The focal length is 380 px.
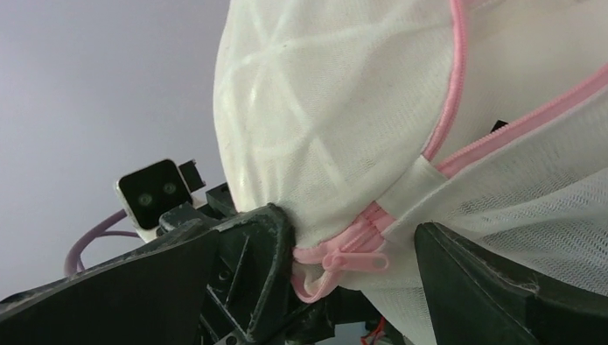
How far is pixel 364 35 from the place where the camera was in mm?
143

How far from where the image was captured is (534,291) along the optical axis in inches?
2.90

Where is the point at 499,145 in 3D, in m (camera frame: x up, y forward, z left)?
(0.009, 0.121, -0.064)

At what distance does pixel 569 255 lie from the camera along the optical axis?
4.99 inches

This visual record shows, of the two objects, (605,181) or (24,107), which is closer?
(605,181)

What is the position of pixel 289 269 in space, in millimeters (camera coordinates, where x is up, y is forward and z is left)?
(-44, 174, 7)

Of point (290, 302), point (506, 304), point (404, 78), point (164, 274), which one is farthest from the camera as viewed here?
point (290, 302)

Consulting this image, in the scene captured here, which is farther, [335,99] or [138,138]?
[138,138]

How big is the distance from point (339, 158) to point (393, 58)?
41mm

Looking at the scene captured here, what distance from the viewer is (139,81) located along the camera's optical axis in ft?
2.07

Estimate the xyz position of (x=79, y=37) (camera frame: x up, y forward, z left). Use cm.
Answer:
(20.8, 59.9, 34.5)

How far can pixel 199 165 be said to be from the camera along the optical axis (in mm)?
678

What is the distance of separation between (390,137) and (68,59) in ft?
2.08

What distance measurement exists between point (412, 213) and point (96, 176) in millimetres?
648

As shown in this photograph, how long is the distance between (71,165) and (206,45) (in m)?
0.30

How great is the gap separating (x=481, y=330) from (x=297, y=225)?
86 mm

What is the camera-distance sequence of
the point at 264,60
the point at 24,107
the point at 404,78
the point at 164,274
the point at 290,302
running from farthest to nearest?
the point at 24,107 > the point at 290,302 > the point at 264,60 > the point at 404,78 > the point at 164,274

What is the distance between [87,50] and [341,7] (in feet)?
1.93

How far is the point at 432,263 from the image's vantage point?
12.5 cm

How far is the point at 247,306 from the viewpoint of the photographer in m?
0.20

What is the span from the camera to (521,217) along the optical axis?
0.411 ft

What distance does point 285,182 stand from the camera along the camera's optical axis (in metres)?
0.16

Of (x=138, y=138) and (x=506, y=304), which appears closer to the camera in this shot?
(x=506, y=304)
